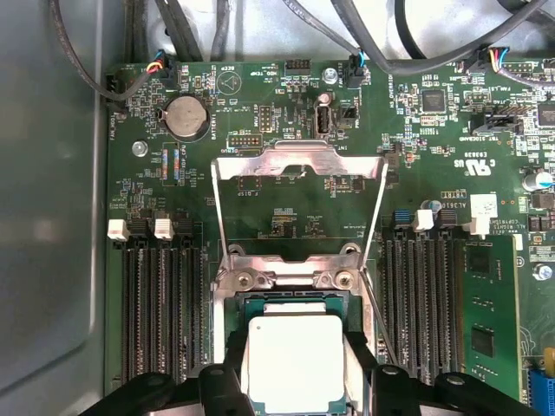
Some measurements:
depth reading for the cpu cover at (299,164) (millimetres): 166
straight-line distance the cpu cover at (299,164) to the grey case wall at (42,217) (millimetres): 108
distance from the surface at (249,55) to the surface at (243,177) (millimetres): 71
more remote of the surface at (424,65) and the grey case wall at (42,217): surface at (424,65)
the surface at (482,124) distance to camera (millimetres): 169
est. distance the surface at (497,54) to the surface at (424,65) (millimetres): 30
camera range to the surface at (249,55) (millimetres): 188
